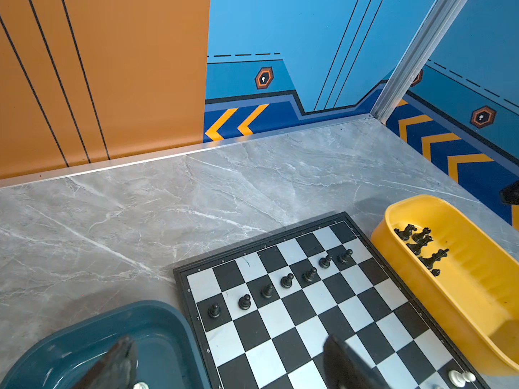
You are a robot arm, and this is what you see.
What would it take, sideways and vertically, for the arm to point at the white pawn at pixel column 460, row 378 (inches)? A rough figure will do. right 11 inches; down 8 inches
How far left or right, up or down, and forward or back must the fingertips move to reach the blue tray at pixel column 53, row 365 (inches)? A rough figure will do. left 7 inches; down 6 inches; forward 4 inches
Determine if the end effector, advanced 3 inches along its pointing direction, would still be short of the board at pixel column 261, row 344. yes
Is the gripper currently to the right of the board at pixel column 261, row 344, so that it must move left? no
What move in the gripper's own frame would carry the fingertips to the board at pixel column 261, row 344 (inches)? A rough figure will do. right 2 inches; down 7 inches; forward 5 inches
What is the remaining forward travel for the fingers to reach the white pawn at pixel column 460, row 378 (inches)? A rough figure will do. 4 inches
